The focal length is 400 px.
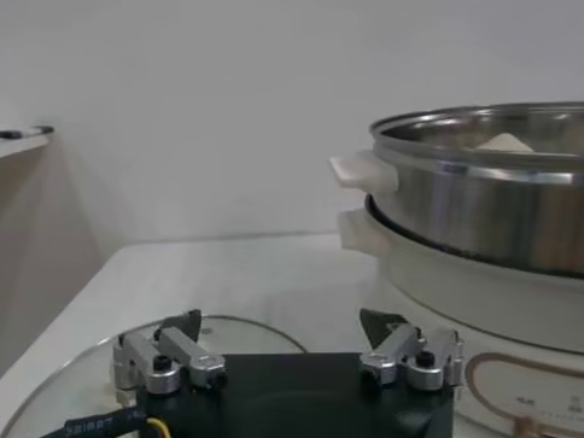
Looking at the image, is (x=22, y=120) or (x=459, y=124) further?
(x=22, y=120)

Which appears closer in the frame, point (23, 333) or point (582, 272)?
point (582, 272)

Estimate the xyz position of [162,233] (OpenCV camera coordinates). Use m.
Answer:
(-0.235, 0.026, 0.700)

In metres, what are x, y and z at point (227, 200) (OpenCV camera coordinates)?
(-0.114, -0.031, 0.685)

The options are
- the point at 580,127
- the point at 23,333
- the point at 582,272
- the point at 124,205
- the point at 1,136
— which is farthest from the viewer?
the point at 23,333

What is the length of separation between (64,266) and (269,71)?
51.3 centimetres

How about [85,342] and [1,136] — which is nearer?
[85,342]

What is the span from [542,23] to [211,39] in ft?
1.597

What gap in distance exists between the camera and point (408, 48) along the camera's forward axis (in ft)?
2.007

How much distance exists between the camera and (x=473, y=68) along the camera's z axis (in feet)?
2.053

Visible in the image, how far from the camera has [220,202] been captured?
68.5 centimetres

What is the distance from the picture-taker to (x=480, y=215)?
262 mm

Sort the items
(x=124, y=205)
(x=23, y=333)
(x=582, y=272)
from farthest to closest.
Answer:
1. (x=23, y=333)
2. (x=124, y=205)
3. (x=582, y=272)

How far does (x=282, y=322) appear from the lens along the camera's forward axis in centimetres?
46.6

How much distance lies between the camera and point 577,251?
0.782 ft

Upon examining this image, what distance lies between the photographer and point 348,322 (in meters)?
0.462

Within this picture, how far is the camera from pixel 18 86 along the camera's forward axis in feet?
1.986

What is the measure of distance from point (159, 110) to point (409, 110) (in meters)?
0.400

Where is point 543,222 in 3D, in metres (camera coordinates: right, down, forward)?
(0.146, 0.002, 0.242)

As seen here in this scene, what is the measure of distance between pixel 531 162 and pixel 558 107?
0.266 metres

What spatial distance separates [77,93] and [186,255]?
31.5 cm

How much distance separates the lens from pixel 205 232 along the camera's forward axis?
0.703 m

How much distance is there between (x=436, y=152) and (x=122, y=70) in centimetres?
52.8
